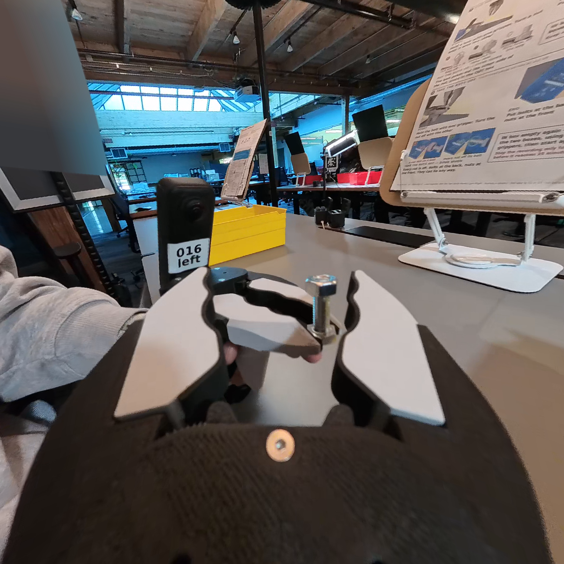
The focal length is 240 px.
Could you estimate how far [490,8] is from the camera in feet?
1.279

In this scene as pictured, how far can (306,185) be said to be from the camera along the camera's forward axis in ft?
9.297

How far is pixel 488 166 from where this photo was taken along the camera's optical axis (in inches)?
13.83

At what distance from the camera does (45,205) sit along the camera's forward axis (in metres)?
0.642

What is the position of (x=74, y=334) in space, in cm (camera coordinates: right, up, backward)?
(-20.8, -5.3, -23.7)

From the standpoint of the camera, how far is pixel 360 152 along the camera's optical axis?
2097mm

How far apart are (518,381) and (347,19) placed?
21.368 ft

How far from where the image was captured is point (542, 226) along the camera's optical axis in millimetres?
2079

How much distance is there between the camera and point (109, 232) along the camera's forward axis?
16.258 ft

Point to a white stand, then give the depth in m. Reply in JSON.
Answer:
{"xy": [482, 265], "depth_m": 0.437}

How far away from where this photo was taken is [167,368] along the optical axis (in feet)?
0.231

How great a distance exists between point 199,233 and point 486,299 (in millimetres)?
411

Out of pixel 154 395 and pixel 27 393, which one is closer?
pixel 154 395

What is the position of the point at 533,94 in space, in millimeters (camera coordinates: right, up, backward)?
(341, 254, -322)

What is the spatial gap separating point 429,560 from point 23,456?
0.326 meters

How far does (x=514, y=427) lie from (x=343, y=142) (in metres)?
2.485

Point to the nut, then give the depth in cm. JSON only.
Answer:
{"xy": [325, 336], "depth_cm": 13.6}

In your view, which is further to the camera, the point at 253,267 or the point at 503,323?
the point at 253,267

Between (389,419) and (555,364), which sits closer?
(389,419)
